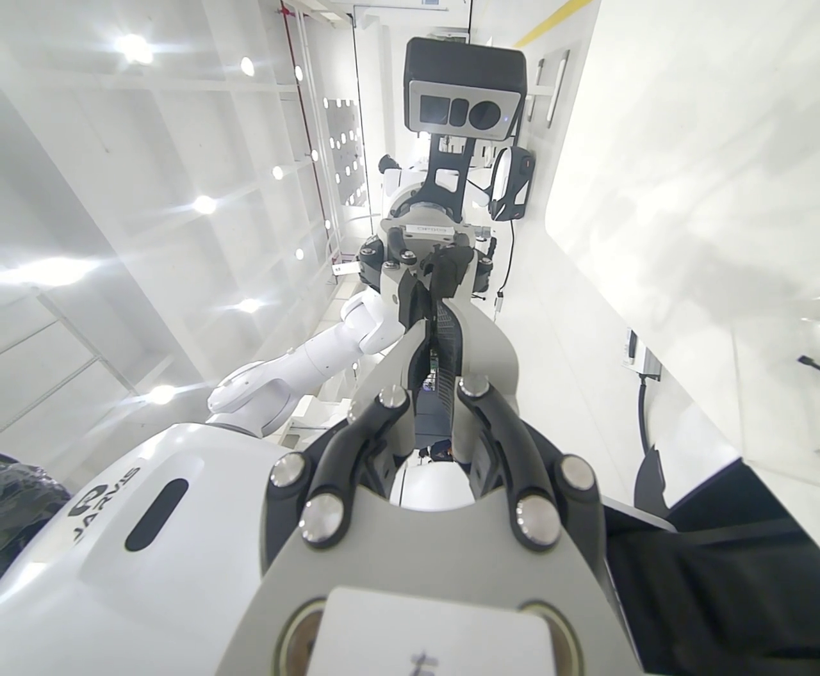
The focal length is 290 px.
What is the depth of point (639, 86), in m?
0.342
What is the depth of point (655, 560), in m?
0.494
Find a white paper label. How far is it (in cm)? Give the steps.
Location: (368, 632)
Edge pixels: (319, 631), (548, 631)
Span in pixels = 548 - 319 = 229 px
Actual span ≈ 3.6 cm
Depth = focal length · actual span / span in pixels = 290 · 3.6 / 229 = 4.6 cm
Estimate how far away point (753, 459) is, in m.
0.199
